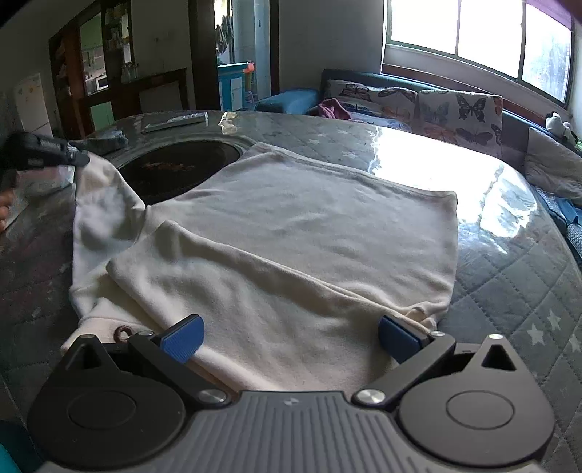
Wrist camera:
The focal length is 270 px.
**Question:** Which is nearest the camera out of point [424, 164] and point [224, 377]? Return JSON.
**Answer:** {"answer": "point [224, 377]"}

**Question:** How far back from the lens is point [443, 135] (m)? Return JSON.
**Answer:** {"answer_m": 1.427}

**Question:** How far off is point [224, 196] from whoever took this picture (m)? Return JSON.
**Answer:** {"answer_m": 0.285}

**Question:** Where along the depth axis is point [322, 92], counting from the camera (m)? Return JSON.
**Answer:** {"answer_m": 1.682}

